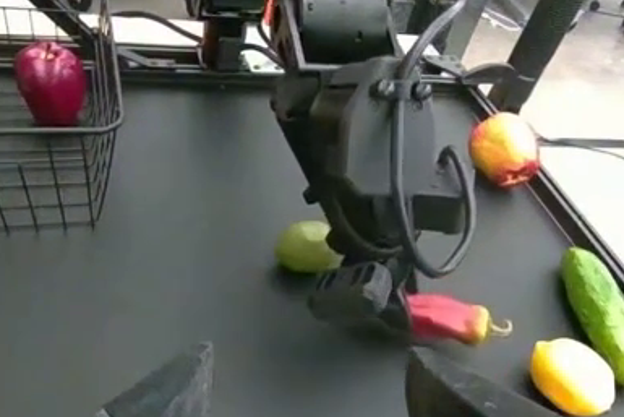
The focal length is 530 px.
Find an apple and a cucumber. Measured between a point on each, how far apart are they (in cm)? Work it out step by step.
Apple: at (503, 140), depth: about 61.2 cm
Cucumber: at (597, 299), depth: about 49.7 cm
Difference in the image plane: about 18.5 cm
Depth difference = 61.2 - 49.7 = 11.5 cm
Distance = sqrt(difference in the image plane^2 + depth difference^2) = sqrt(18.5^2 + 11.5^2) = 21.8 cm
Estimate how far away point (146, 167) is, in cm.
57.4
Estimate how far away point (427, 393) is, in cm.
9.3
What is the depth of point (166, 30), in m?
0.765
